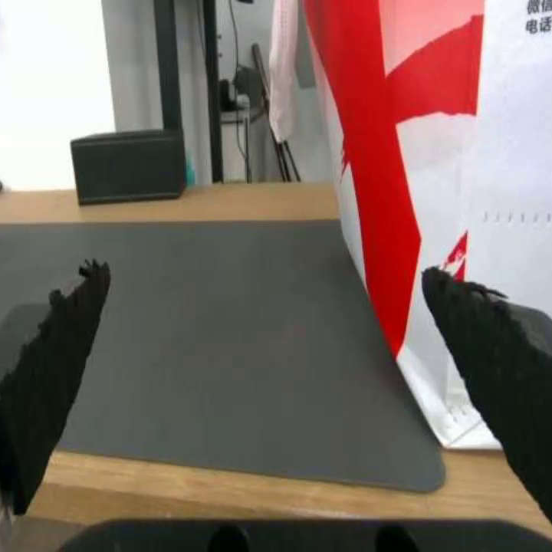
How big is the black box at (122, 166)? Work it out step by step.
Physical size: about 21.3 cm
Edge pixels: (74, 170), (185, 162)
Size in the image = sqrt((185 - 74)^2 + (170 - 162)^2) = 111 px
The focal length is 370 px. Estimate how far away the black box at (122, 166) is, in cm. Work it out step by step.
Depth = focal length * physical size / size in the image = 370 * 21.3 / 111 = 71.0 cm
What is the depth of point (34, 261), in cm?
50.1
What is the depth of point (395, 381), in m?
0.26
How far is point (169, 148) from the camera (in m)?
0.71
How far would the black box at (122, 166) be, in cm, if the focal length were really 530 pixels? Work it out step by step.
Depth = focal length * physical size / size in the image = 530 * 21.3 / 111 = 101.7 cm
